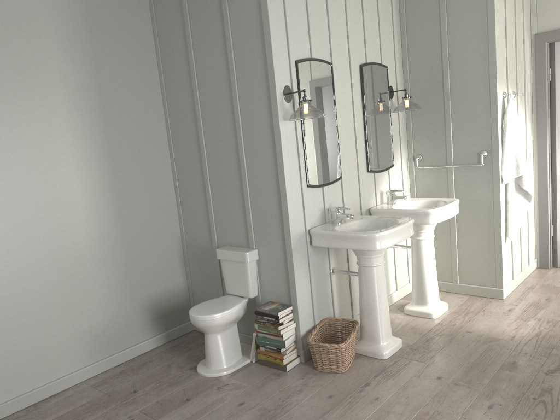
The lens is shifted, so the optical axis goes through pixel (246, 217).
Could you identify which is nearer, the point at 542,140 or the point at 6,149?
the point at 6,149

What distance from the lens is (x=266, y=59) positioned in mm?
3038

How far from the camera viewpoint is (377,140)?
12.9 ft

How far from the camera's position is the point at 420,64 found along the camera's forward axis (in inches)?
163

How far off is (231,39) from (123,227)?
1.56 metres

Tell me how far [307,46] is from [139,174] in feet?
5.10

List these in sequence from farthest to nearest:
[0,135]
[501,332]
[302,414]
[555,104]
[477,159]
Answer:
[555,104]
[477,159]
[501,332]
[0,135]
[302,414]

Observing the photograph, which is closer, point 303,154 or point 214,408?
point 214,408

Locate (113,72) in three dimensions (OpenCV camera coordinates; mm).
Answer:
(-967, -1059, 3527)

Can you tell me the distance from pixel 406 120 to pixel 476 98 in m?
0.61

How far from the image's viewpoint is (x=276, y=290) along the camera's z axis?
11.1 ft

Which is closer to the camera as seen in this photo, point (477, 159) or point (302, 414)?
point (302, 414)

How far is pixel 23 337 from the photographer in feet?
10.2

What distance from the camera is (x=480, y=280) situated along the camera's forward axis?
414cm

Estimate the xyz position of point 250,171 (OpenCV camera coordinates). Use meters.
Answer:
(0.03, -0.31, 3.34)

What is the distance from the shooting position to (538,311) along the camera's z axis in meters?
3.71

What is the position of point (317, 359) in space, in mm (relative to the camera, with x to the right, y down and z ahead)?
(463, 924, 3146)

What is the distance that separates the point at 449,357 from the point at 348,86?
204 centimetres

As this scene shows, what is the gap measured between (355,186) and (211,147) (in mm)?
1144

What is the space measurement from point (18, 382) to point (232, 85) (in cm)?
240

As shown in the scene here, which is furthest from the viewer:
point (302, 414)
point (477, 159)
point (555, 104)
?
point (555, 104)

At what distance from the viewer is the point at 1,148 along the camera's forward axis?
299 centimetres

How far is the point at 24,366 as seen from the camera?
10.3 ft
